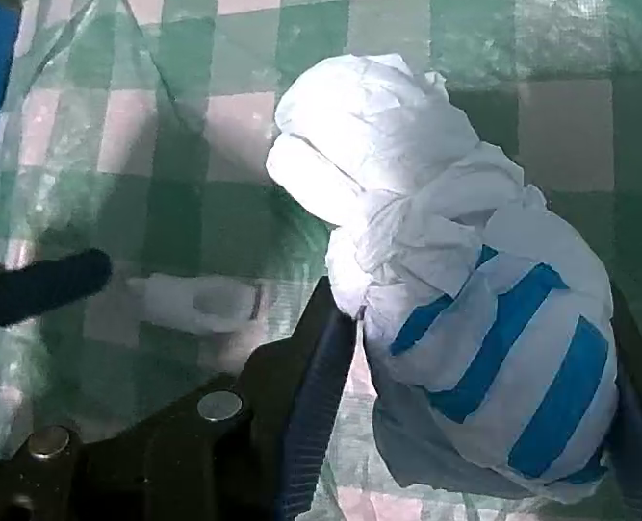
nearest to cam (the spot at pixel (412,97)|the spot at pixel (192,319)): the spot at pixel (412,97)
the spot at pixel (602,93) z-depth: 6.4 inches
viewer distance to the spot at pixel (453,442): 3.6 inches
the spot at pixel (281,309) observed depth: 8.3 inches
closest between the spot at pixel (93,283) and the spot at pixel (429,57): the spot at pixel (429,57)
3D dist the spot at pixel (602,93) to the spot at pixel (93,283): 7.7 inches
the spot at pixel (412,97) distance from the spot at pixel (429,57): 3.8 inches
